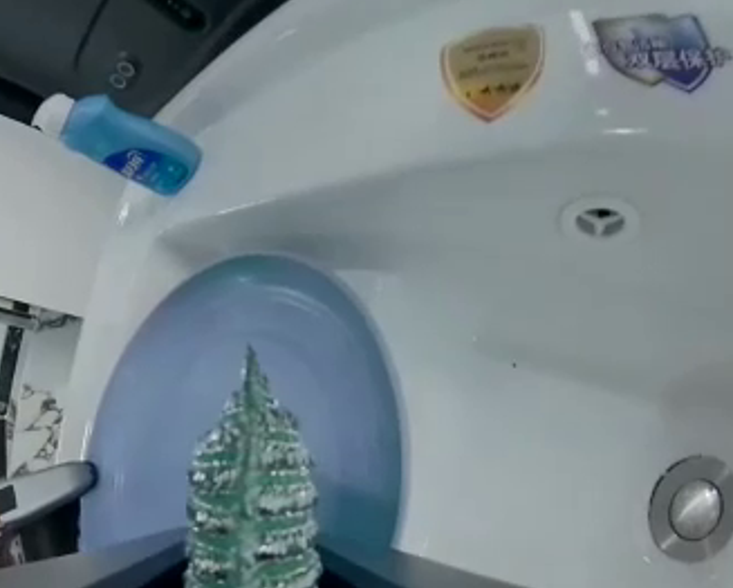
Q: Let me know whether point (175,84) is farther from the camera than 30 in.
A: No
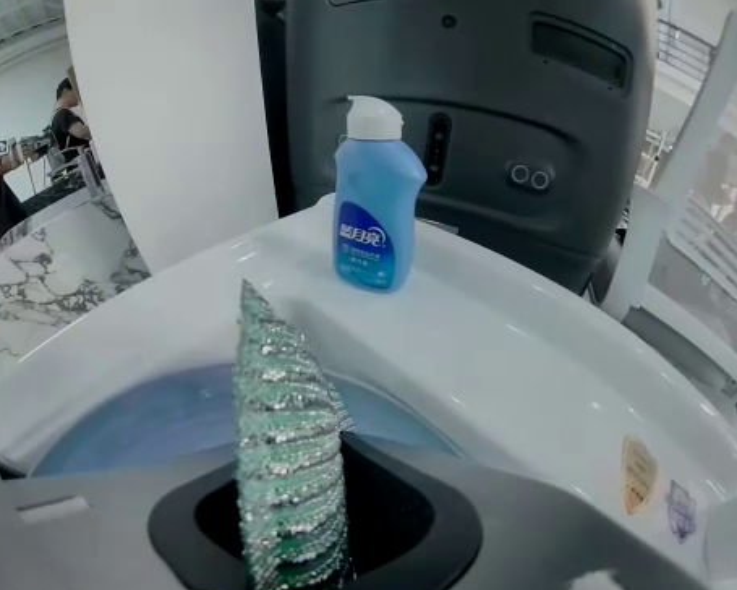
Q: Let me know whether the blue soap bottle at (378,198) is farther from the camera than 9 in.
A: No
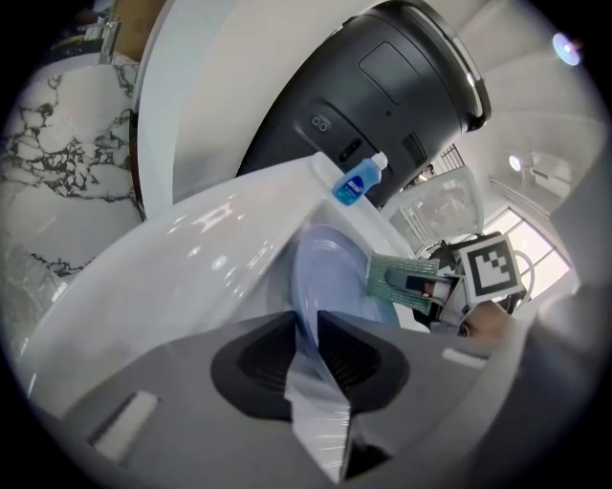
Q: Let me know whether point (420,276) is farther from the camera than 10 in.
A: No
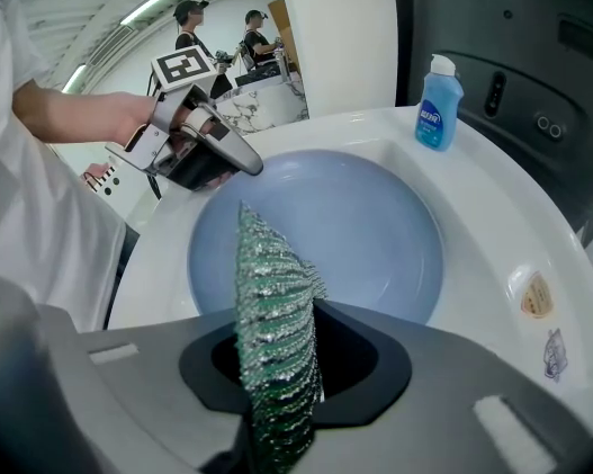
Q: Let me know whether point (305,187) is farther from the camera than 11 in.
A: No
